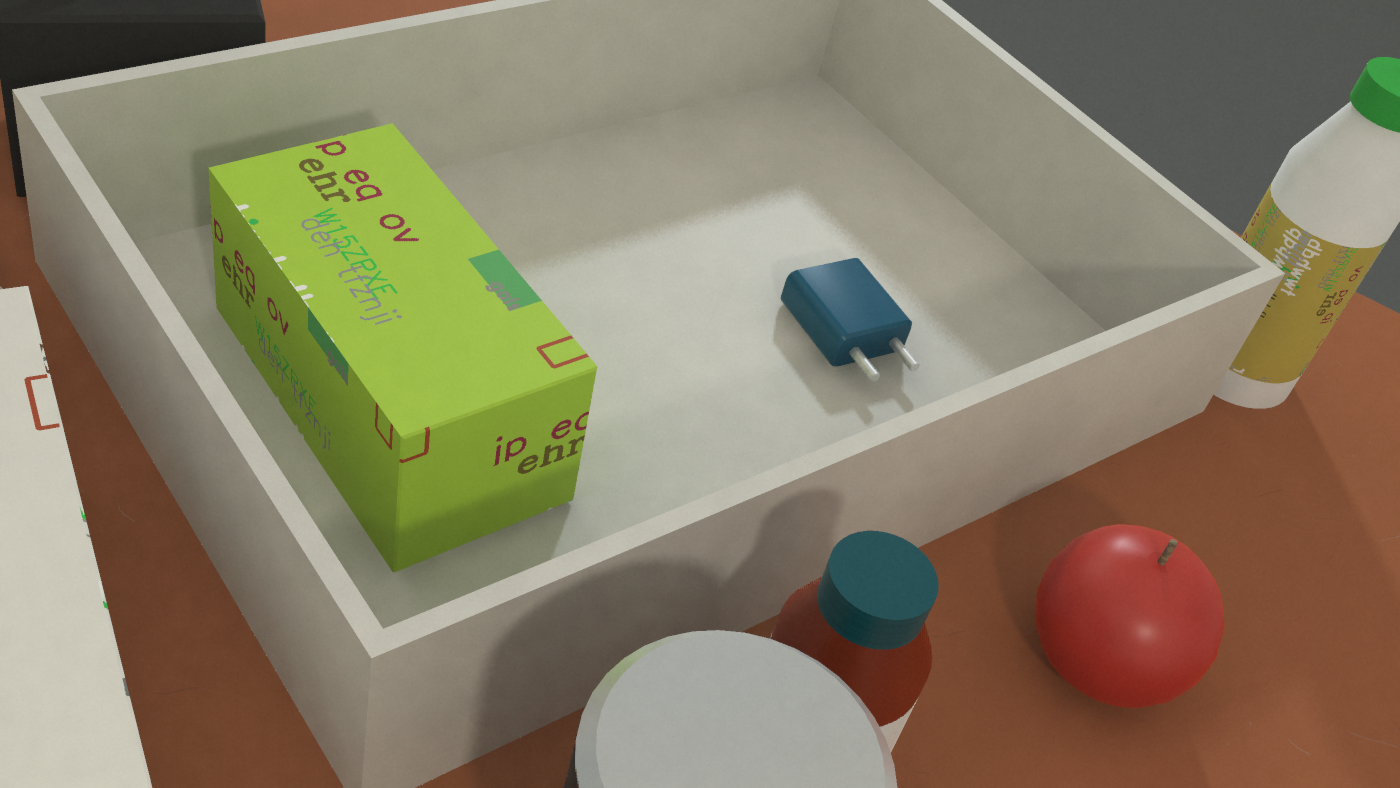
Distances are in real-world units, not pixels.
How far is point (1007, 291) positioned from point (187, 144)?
1.108 ft

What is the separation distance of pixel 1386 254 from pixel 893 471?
2116mm

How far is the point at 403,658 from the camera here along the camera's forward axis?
0.40 meters

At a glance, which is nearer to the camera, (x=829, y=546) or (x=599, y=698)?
(x=599, y=698)

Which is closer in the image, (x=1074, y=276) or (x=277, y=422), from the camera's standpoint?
(x=277, y=422)

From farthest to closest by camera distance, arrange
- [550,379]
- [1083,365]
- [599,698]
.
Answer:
[1083,365]
[550,379]
[599,698]

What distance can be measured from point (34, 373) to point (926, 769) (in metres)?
0.29

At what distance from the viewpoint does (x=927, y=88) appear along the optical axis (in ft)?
2.30

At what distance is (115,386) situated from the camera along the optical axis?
0.53m

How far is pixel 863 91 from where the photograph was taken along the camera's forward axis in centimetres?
73.7

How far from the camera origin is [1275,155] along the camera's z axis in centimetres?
250.2

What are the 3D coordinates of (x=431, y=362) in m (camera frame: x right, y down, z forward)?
(-0.082, -0.010, 0.475)

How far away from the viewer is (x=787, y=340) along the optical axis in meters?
0.61

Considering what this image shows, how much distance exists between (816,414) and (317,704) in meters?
0.23

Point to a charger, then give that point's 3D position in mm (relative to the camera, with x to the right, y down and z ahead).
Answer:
(848, 314), at (58, -31, 605)

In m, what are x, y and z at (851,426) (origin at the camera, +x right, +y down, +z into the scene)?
(0.057, 0.012, 0.586)

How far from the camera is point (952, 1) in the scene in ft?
8.73

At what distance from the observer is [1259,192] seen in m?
2.41

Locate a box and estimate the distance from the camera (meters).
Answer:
[398,341], 0.479 meters
